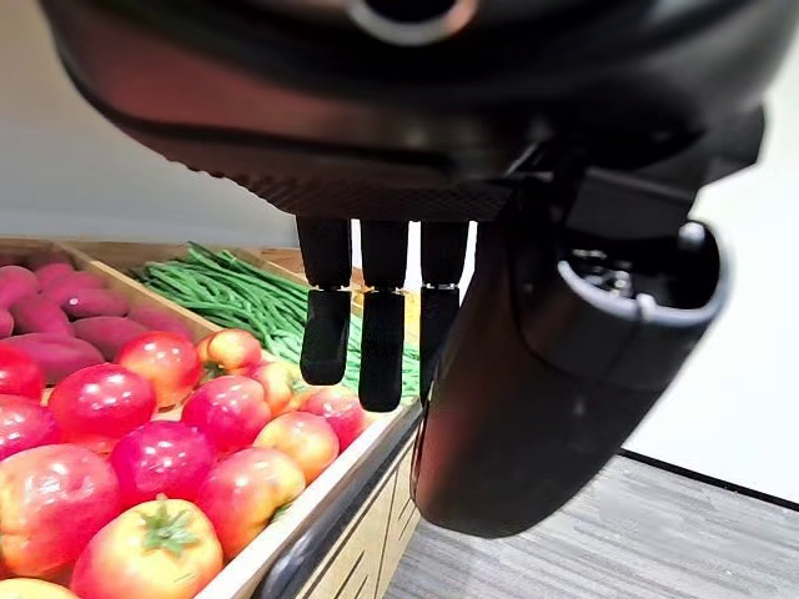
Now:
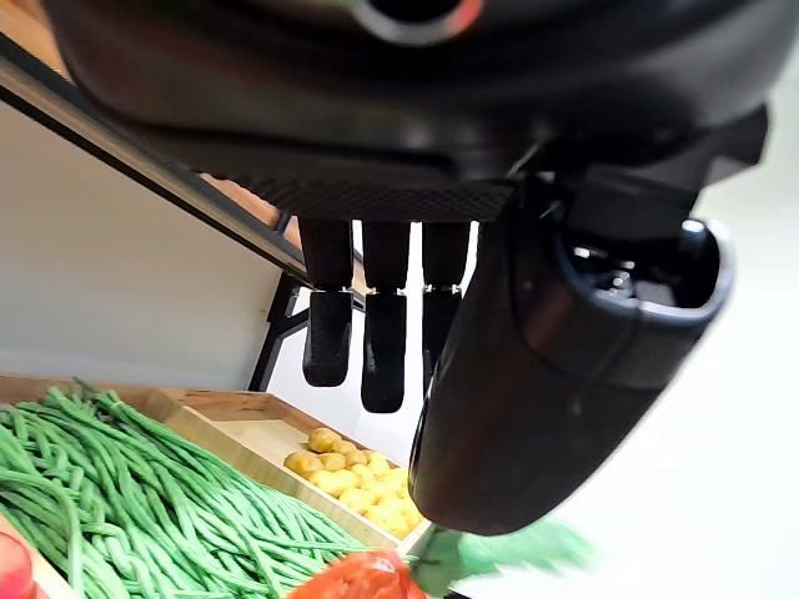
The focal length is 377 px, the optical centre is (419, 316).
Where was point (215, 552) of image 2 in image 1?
hidden
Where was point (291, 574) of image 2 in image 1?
hidden
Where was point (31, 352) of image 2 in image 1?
[147, 224]
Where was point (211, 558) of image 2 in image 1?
hidden
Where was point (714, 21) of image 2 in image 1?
on the gripper
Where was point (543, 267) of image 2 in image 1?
on the gripper
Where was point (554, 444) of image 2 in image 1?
on the gripper
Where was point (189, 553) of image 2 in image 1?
hidden
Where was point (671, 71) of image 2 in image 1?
on the gripper
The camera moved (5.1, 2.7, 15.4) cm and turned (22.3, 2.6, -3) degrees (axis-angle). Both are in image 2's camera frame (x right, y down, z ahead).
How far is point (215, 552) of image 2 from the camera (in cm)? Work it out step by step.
Match in image 1: hidden, so can't triangulate
Depth ≈ 40.3 cm
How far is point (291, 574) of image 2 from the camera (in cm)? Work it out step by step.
Match in image 1: hidden, so can't triangulate
Depth ≈ 40.5 cm
